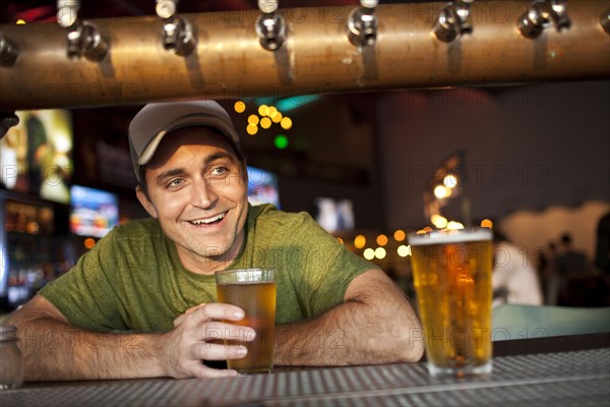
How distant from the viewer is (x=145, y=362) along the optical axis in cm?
123

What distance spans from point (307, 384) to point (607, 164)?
1109 centimetres

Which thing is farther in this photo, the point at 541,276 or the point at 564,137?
the point at 564,137

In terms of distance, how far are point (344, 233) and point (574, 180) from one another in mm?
3711

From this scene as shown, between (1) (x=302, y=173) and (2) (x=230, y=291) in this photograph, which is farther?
(1) (x=302, y=173)

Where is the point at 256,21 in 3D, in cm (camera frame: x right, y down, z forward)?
(-5, -19, 74)

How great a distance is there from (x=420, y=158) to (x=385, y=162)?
862 millimetres

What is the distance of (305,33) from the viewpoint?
0.74 meters

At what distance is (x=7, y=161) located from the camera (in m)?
5.14

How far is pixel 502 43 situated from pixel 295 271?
103cm

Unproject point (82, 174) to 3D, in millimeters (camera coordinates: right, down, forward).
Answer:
(-1968, -257, 6203)

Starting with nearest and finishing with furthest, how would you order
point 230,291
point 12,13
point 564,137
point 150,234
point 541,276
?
point 230,291
point 150,234
point 12,13
point 541,276
point 564,137

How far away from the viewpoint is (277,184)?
410 inches

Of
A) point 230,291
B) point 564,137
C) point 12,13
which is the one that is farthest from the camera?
point 564,137

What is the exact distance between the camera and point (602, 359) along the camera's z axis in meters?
0.72

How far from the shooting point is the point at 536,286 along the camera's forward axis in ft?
13.4

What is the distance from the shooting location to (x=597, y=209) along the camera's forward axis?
10734mm

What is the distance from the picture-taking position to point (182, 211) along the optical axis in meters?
1.68

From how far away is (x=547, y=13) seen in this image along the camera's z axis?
2.37 feet

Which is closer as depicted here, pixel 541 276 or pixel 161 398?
pixel 161 398

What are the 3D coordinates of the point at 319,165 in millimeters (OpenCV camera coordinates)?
(252, -652, 11977)

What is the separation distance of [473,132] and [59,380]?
11669 millimetres
